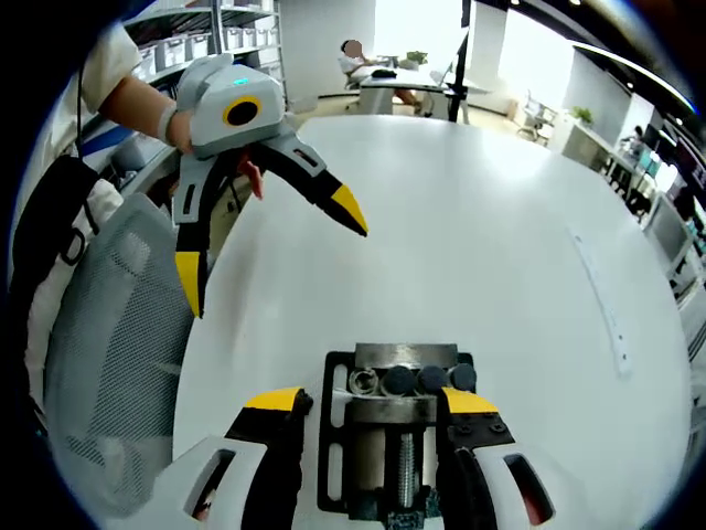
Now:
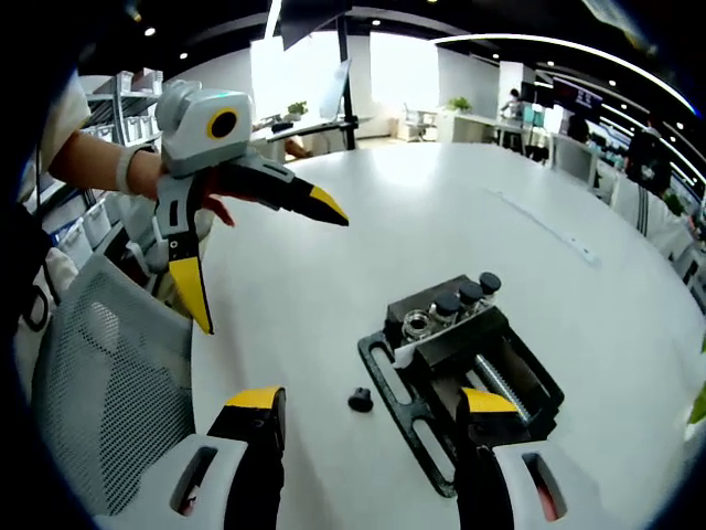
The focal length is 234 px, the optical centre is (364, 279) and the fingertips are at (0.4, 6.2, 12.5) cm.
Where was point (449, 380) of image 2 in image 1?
[370, 436]
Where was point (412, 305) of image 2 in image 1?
[377, 355]
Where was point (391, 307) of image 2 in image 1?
[360, 346]
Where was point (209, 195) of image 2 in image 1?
[246, 163]
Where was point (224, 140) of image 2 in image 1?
[244, 127]
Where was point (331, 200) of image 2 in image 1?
[355, 206]
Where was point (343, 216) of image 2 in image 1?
[363, 227]
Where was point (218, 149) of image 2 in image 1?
[239, 135]
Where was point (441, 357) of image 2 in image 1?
[369, 419]
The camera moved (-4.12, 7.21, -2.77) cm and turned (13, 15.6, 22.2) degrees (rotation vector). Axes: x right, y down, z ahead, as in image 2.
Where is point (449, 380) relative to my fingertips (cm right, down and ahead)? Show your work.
Match in image 1: (370, 436)
Lens distortion: too large to triangulate
Depth by eye ≈ 14.8 cm
Right of the camera ≈ 6.0 cm
Down from the camera ≈ 7.2 cm
From the fingertips = (right, down, depth) - fingertips = (6.0, 7.2, 14.8) - (0.4, 6.2, 12.5) = (5.6, 1.0, 2.3) cm
Between the fingers? no
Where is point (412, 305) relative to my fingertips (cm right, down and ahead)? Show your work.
Match in image 1: (377, 355)
Lens distortion: small
Without the rotation = (377, 355) rotated by (-13, -15.6, -22.2) degrees = (354, 420)
Shift in y = 420 - 305 = 115 px
Pixels from centre = 420 - 279 = 141 px
Depth = (focal length · move down - pixels from centre · move ahead) / shift = (234 · 7.21 - 141 · (-2.77)) / 115 = (1687.14 - (-390.57)) / 115 = 2077.71 / 115 = 18.1 cm
Right of the camera = (x - centre x) · depth / focal length = (412 - 364) · 18.1 / 234 = 3.7 cm
Down from the camera = (y - centre y) · depth / focal length = (305 - 279) · 18.1 / 234 = 2.0 cm
From the fingertips = (right, down, depth) - fingertips = (3.7, 2.0, 18.1) - (0.4, 6.2, 12.5) = (3.3, -4.2, 5.6) cm
Between the fingers? no
